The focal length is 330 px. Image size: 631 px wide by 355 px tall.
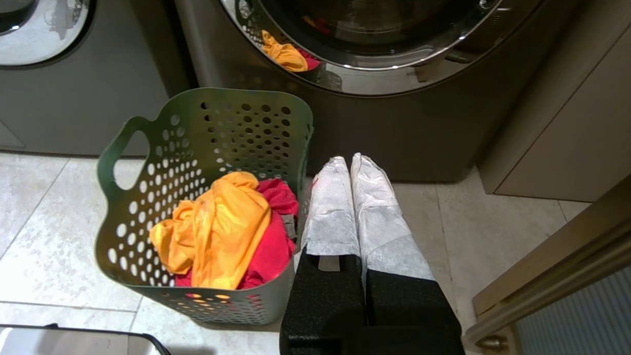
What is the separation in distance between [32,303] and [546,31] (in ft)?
3.620

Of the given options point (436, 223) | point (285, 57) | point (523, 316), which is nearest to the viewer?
point (523, 316)

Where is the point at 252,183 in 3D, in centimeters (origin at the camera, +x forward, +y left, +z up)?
(70.2, 13.2, -1.1)

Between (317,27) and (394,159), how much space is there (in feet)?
1.225

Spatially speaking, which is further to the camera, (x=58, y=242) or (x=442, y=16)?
(x=58, y=242)

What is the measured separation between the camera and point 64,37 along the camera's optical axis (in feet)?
2.042

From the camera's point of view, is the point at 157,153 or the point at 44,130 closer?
the point at 157,153

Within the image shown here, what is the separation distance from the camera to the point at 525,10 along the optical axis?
51.7 cm

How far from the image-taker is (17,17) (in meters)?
0.603

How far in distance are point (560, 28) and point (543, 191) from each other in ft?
1.534

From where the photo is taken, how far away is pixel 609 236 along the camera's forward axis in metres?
0.397

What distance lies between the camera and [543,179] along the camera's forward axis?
82.1 centimetres

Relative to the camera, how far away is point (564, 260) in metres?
0.463

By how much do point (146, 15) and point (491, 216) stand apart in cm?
90.1

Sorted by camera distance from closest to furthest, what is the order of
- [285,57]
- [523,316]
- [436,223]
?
[523,316]
[285,57]
[436,223]

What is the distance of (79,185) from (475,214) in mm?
1031

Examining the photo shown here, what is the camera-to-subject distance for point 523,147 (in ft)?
2.458

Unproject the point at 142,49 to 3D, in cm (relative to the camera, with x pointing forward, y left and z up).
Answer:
(65.7, 34.0, 25.2)

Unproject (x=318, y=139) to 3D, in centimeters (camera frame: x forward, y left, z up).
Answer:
(78.4, -0.7, 8.9)

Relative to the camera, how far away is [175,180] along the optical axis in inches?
25.69

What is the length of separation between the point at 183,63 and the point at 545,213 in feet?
3.192

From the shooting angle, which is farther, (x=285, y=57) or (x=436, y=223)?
(x=436, y=223)

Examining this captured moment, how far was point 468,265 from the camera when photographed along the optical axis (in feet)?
2.535
